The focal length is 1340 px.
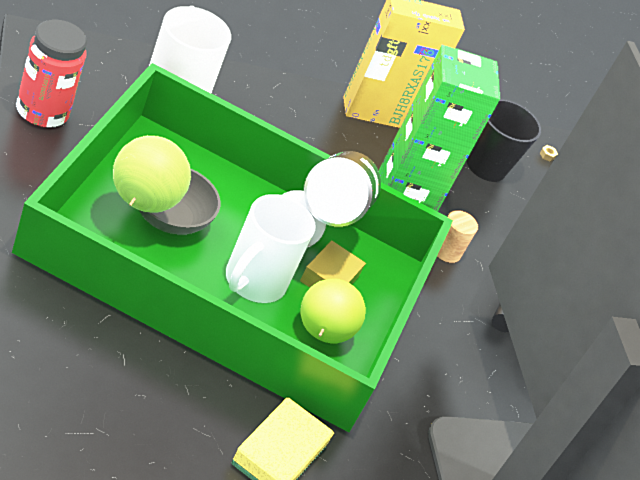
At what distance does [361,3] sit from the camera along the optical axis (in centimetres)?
363.9

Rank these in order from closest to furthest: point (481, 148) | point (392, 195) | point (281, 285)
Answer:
point (281, 285), point (392, 195), point (481, 148)

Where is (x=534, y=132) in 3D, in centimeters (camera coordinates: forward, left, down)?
(173.8, -27.9, -14.0)

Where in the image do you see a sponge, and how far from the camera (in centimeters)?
(282, 445), 131.0 centimeters

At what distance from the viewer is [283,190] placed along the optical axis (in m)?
1.607

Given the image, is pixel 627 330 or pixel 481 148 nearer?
pixel 627 330

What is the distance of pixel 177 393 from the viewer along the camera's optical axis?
1.345 m

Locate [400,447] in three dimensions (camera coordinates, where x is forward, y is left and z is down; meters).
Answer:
(1.393, -0.084, 0.216)

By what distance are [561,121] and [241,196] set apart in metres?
2.138

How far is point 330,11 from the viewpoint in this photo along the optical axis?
3562mm

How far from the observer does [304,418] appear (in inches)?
52.88

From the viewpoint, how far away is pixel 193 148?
5.268 ft

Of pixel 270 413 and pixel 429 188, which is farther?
pixel 429 188

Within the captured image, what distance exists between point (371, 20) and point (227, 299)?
2.255m

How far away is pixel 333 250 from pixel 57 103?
0.356 metres

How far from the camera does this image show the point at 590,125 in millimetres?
1334

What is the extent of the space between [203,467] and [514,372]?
1.358 feet

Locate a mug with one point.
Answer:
(266, 256)

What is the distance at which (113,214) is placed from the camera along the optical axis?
1485 millimetres
